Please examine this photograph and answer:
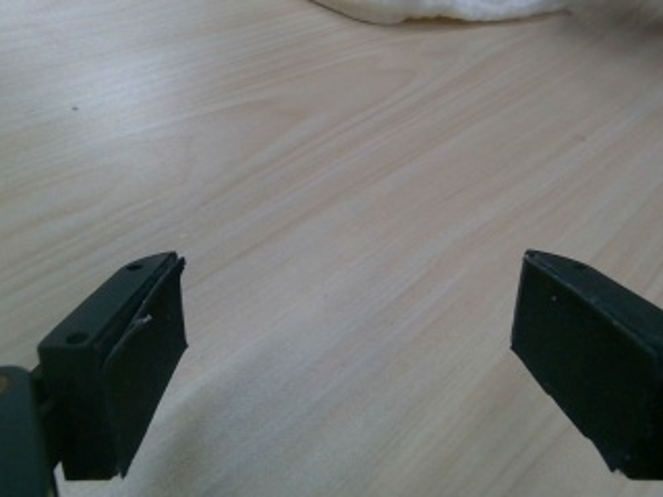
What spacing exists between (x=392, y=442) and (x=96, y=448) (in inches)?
3.52

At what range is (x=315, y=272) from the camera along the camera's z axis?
16.2 centimetres

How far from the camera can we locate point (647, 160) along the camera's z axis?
9.56 inches

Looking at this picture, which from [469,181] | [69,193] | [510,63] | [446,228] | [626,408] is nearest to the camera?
[626,408]

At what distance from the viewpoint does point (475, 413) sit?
0.466ft

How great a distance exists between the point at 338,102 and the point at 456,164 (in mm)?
65

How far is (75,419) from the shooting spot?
0.06 m

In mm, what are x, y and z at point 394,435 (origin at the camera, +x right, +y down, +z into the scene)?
(18, 55, 133)

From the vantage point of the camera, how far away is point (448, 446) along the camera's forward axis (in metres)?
0.13

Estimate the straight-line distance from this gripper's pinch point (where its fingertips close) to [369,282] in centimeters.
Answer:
5.2

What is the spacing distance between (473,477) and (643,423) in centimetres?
7.5

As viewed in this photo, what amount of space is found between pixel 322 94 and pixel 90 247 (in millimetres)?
134

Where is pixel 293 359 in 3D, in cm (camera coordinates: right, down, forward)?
(-1.2, 3.5, 14.1)

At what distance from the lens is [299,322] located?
5.86 inches

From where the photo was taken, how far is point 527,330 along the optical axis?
0.09 meters

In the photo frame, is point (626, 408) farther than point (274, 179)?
No

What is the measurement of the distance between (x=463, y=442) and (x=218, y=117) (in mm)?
161

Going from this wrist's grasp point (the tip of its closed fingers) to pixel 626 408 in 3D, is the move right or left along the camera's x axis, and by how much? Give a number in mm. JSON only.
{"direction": "right", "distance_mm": 41}

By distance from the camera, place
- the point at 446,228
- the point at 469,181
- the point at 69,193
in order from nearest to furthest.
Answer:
1. the point at 69,193
2. the point at 446,228
3. the point at 469,181

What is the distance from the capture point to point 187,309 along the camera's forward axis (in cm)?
14.3

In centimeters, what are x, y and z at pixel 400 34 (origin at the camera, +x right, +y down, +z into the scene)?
(4.2, -13.1, 27.5)

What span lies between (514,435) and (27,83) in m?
0.24

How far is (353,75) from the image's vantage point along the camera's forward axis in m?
0.24

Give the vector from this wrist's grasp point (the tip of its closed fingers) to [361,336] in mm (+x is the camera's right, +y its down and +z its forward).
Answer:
(6, 23, 37)

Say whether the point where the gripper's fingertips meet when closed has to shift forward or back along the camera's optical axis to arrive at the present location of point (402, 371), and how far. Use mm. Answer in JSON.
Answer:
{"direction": "forward", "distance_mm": 33}

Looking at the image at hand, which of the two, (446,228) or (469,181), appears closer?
(446,228)

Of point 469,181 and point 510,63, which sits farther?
point 510,63
